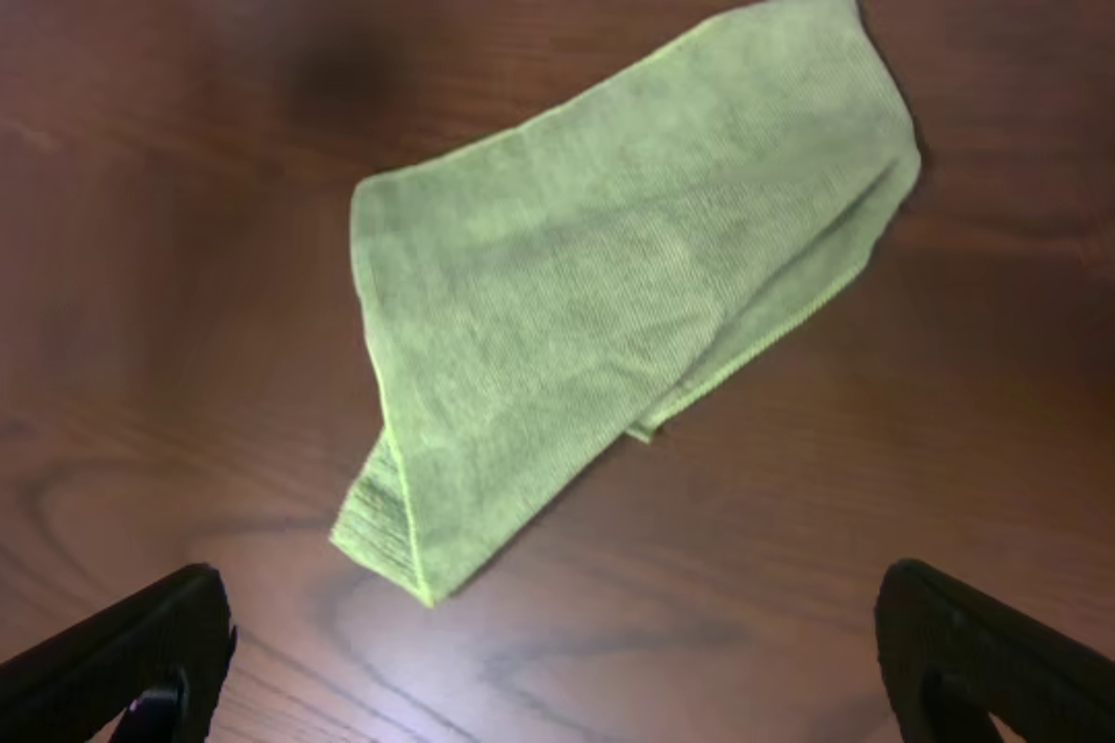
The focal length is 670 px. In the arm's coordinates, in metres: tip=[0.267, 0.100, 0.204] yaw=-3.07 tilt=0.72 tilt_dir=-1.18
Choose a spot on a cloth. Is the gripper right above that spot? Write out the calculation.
Cloth: at (593, 256)
Going straight down, the gripper lands at: (671, 562)
Offset right in the image ~ -0.030 m
Offset up in the image ~ 0.140 m
Image right, in the arm's axes = (cos(yaw), sin(yaw)) = (cos(-3.07), sin(-3.07)) = (-0.997, -0.072)
Image up, in the arm's axes = (-sin(yaw), cos(yaw)) = (0.072, -0.997)
Move = offset right * image right + offset up * image up = -0.030 * (-0.997, -0.072) + 0.140 * (0.072, -0.997) = (0.040, -0.137) m
Target = tip + move = (0.267, 0.100) + (0.040, -0.137) = (0.307, -0.037) m
Distance to move = sqrt(0.040**2 + (-0.137)**2) = 0.143 m
Lined up (within 0.02 m)? 0.143 >= 0.02, so no
